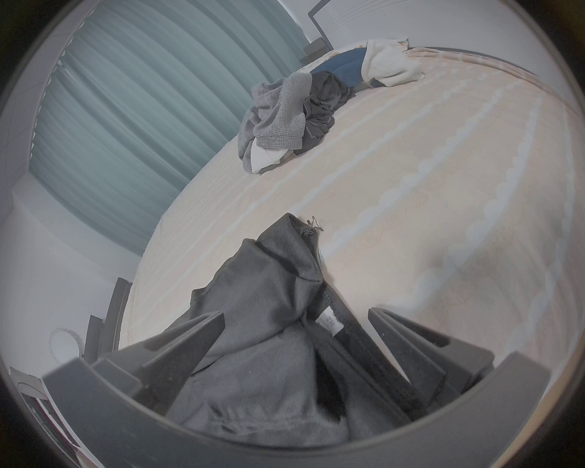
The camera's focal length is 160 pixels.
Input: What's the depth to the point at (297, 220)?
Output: ~17.5 centimeters
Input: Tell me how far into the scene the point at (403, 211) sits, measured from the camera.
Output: ~11.8 centimeters
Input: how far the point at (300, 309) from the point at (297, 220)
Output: ~9.7 centimeters
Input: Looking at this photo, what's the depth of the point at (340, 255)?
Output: ~13.4 centimeters
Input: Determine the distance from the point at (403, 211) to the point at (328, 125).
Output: ~23.7 centimeters
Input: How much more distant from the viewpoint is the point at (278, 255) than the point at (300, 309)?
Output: ~4.3 centimeters
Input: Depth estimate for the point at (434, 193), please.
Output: ~10.7 centimeters
